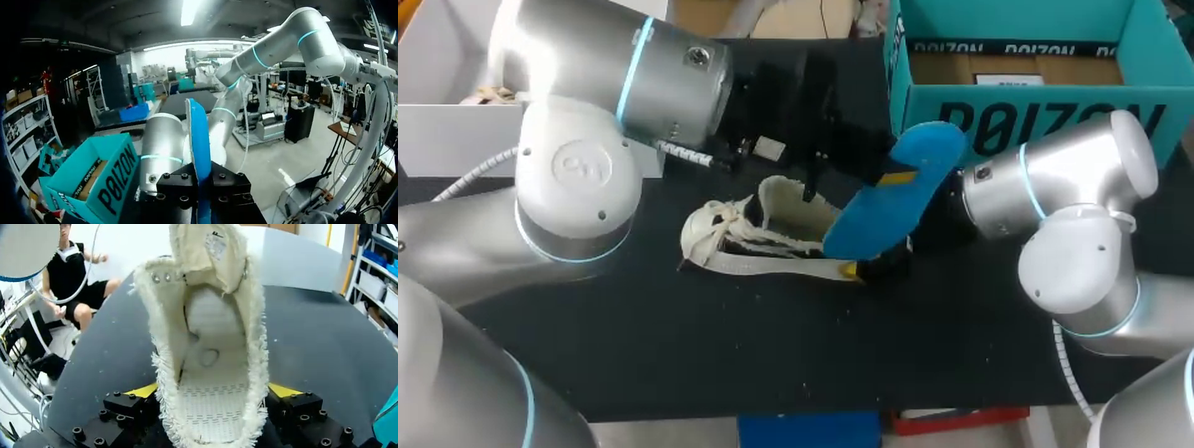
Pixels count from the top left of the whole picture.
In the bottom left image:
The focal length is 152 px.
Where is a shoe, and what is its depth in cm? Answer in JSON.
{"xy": [207, 370], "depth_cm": 13.4}
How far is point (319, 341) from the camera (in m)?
0.188
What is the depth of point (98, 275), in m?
1.273
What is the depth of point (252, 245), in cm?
32.9
